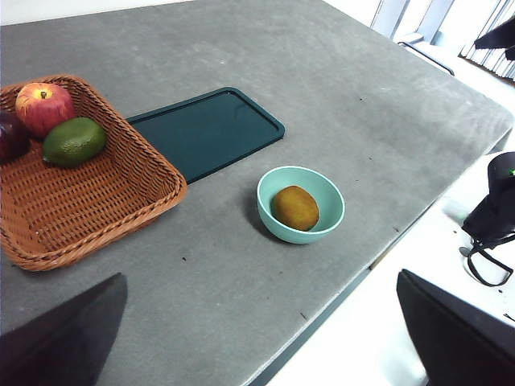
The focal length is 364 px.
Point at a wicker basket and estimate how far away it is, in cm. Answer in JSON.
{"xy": [97, 209], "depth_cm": 45.5}
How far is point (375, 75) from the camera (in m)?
0.892
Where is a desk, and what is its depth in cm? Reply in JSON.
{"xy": [338, 96], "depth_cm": 78.7}
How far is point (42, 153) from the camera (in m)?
0.494
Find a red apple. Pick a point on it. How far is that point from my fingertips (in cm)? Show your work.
Where the fingertips would meet: at (266, 281), depth ≈ 12.3 cm
Red apple: at (44, 107), depth ≈ 46.5 cm
Ahead = object depth - fingertip depth = 46.5 - 12.3 = 34.2 cm
Right of the fingertips ≈ -27.8 cm
Down from the fingertips ≈ -13.9 cm
Distance = √(ahead² + right² + down²) = √(34.2² + (-27.8)² + (-13.9)²) = 46.2 cm
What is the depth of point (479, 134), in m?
0.808
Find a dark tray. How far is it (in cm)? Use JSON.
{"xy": [205, 130], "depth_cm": 61.5}
